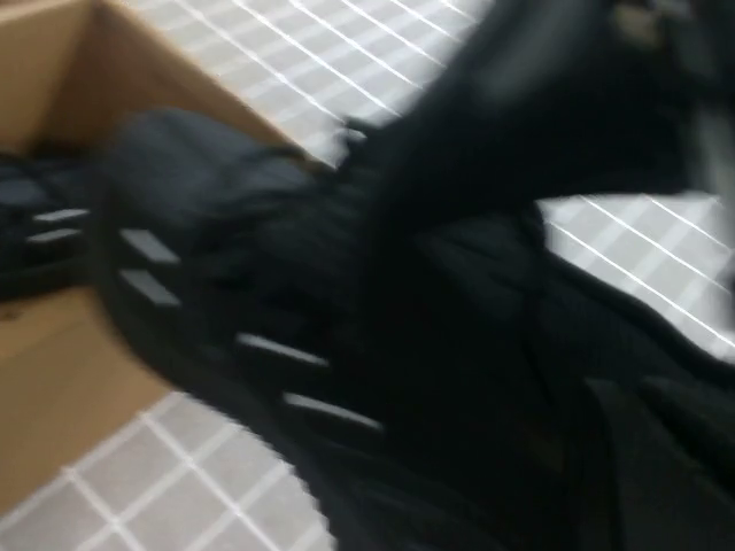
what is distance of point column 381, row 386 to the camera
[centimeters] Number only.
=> 16.1
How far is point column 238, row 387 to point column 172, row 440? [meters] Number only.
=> 0.231
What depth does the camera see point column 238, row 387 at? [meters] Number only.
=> 0.193
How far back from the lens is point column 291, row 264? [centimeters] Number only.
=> 17.7
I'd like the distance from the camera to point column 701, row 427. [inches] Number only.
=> 3.7
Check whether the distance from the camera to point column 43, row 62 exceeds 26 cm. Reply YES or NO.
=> YES
